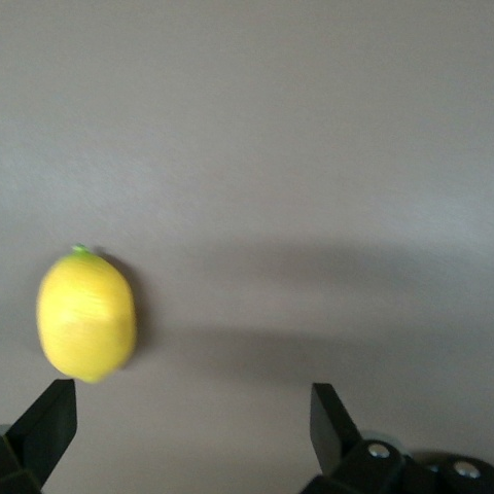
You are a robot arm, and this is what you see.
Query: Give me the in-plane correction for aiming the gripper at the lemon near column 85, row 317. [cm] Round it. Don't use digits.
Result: left by eight centimetres and up by one centimetre
